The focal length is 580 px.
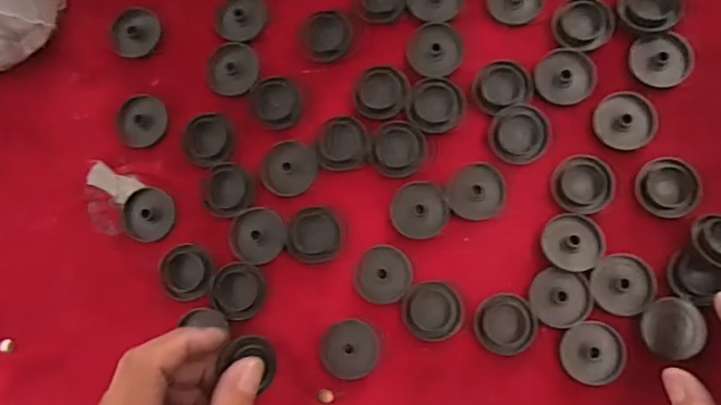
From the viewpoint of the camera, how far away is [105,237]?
1.153 ft

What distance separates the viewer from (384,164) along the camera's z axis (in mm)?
339

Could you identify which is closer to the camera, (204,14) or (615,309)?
(615,309)

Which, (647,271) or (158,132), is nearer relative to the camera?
(647,271)

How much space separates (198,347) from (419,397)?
12.4 cm

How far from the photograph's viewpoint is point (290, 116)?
1.142 ft

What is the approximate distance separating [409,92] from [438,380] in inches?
6.57

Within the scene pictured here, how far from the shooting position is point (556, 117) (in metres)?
0.333

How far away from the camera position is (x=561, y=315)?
315 mm

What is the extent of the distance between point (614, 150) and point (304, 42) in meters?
0.193

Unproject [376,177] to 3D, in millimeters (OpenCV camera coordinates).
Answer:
(9, -14, 339)

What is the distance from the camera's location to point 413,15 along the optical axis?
0.353m

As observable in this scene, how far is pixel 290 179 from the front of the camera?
0.341 m

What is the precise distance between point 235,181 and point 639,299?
0.237 metres

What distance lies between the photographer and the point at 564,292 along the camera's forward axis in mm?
313

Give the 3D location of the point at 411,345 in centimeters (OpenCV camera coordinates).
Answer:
(2.9, 8.1, 32.2)

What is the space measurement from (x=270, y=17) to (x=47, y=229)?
0.191m

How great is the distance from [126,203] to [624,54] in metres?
0.307

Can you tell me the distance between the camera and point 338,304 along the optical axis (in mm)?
328

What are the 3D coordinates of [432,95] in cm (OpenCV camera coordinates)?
(4.3, -6.3, 34.2)

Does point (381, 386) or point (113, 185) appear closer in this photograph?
point (381, 386)
